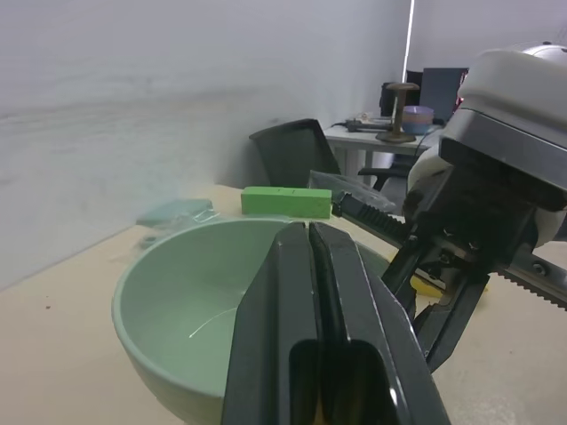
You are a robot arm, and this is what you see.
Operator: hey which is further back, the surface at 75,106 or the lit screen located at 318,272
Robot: not in frame
Operator: how far between the surface at 510,363 and the surface at 323,299
Robot: 0.403 m
Operator: How far from the bowl located at 203,293 is the surface at 142,236?
Robot: 0.521 m
